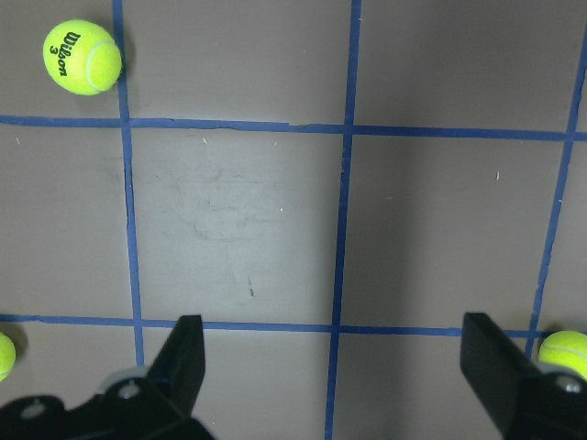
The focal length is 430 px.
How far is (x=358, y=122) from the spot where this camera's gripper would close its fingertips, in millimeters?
338

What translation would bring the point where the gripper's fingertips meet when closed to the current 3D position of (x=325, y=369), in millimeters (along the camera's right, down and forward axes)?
(19, 151, 379)

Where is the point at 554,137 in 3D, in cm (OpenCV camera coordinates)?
(27.6, -8.9, 46.6)

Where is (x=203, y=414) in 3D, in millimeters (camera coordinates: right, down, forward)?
(-127, 254, 554)

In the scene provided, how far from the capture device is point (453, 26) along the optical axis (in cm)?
43.8

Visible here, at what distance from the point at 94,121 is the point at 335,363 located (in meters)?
0.396

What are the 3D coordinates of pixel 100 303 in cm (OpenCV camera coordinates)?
(-24.1, 10.3, 51.5)

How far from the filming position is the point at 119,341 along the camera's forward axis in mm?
528

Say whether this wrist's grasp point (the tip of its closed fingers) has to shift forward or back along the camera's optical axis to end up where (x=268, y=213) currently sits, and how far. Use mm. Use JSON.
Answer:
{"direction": "forward", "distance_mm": 328}

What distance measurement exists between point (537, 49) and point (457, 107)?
9.8 cm

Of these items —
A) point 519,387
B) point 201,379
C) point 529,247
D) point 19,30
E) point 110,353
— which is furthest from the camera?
point 110,353

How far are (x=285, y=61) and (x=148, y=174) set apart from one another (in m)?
0.194

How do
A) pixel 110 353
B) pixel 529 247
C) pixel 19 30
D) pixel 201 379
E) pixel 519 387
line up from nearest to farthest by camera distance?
1. pixel 519 387
2. pixel 201 379
3. pixel 19 30
4. pixel 529 247
5. pixel 110 353

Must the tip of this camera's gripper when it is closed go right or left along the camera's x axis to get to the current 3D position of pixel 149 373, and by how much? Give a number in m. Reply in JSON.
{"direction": "left", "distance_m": 0.050}

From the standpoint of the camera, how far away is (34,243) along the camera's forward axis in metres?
0.496

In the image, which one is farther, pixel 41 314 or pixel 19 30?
pixel 41 314

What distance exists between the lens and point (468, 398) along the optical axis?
54.9 centimetres

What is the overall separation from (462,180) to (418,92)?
10.9 cm

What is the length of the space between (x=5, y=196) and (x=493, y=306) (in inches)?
22.92

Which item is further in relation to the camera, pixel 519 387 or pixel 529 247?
pixel 529 247

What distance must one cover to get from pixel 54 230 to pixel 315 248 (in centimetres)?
30.1

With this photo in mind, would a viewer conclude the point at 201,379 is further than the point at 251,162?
No

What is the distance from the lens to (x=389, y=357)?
534 mm

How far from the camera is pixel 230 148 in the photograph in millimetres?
469

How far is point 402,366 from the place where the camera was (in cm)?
53.7

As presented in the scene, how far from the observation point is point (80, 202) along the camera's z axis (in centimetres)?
48.3

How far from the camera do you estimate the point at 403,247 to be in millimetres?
497
